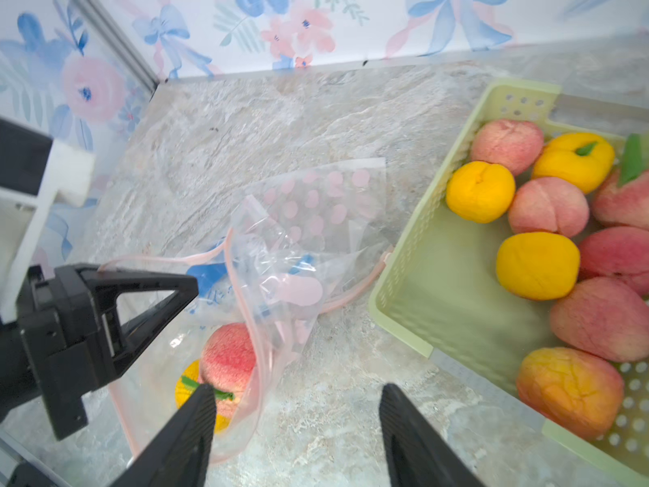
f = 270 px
**Tell me how much farther the gripper must advance to line up with the green basket at <440, 301>. In cm, please. Answer in JSON.**
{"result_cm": 19.9}

**Which way is the green basket at <440, 301> from the fingertips, left or right, and how far (cm)? Answer in JSON. Positive means left.**
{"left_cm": -16.4}

**Please find the distance between the pink peach at <548, 207> and the gripper's fingertips. In cm, please. Answer in JSON.**
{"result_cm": 32.0}

